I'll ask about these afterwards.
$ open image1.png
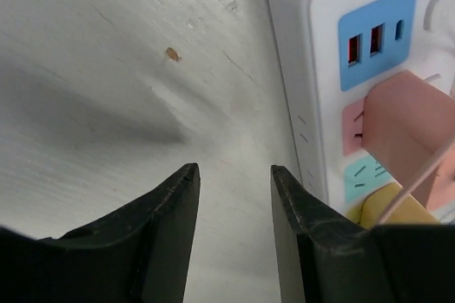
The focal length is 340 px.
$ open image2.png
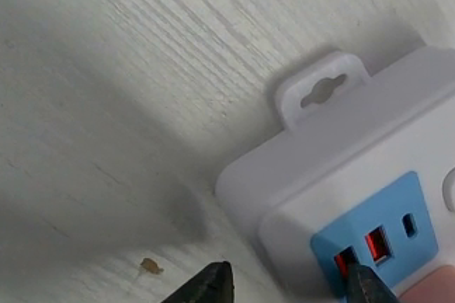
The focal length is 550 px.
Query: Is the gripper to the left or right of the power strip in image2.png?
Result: left
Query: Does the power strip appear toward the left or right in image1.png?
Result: right
